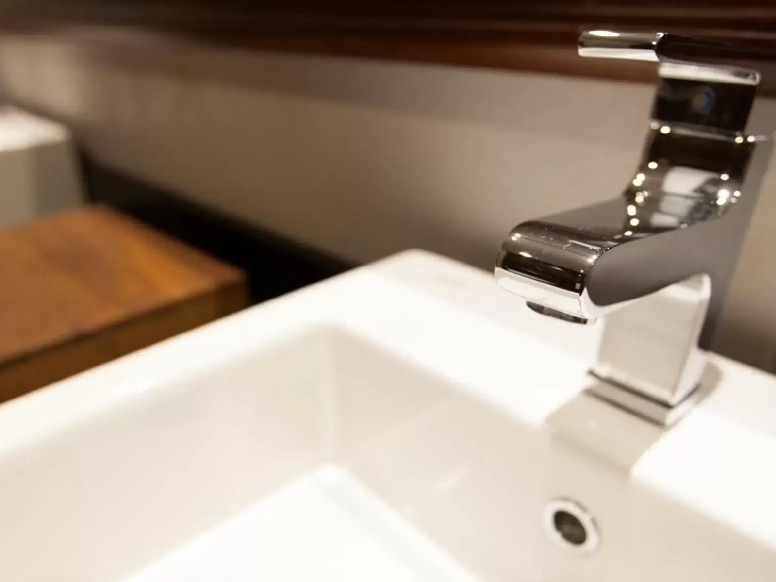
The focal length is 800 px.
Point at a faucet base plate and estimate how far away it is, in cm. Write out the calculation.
Pixel: (640, 401)
Edge pixels: (585, 388), (690, 410)
Apparent span = sqrt((690 - 585)**2 + (410 - 388)**2) = 107 px
Real span ~ 5.7 cm
Depth = focal length * real span / apparent span = 800 * 5.7 / 107 = 42.6 cm
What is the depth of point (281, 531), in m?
0.52
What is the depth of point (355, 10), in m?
0.58
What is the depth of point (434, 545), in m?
0.51
